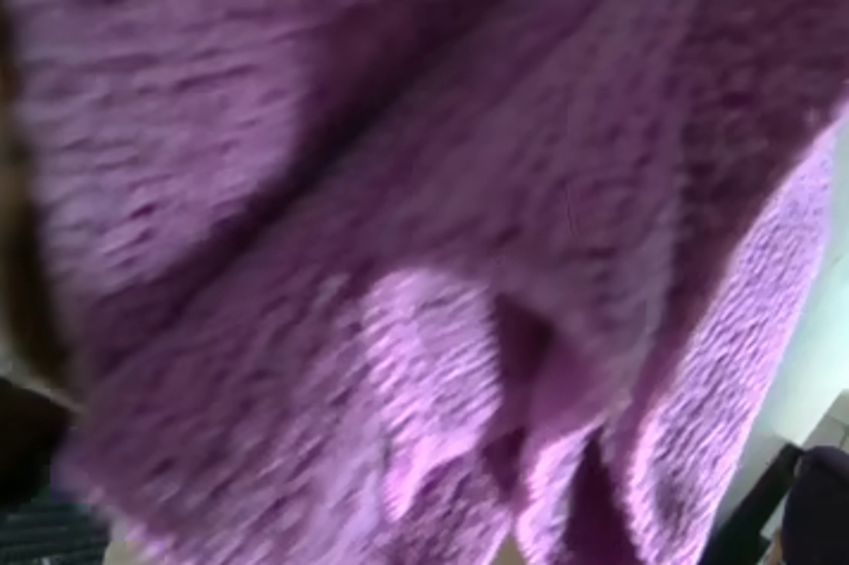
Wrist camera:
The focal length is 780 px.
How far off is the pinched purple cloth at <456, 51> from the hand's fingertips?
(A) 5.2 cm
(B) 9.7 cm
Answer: A
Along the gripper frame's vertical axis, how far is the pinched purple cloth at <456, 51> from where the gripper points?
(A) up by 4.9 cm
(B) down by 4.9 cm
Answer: A
